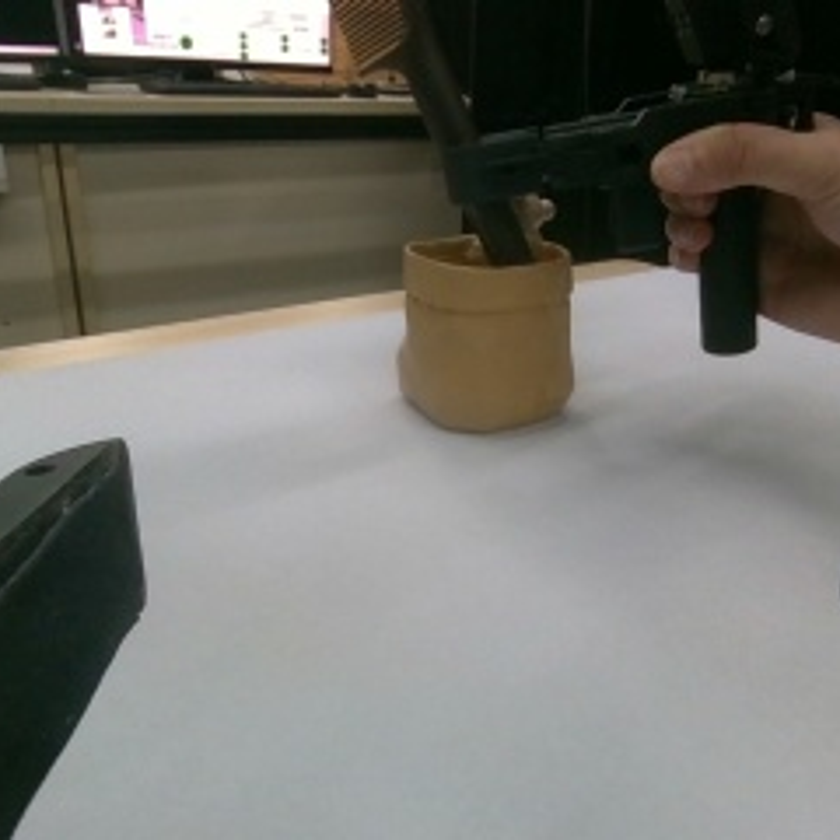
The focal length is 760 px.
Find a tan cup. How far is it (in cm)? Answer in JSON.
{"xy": [481, 341], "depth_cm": 32.8}
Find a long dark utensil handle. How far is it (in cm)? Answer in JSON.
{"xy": [439, 85], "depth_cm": 30.6}
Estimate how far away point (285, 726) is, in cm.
19.5
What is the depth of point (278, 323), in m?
0.541
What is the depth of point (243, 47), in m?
1.729
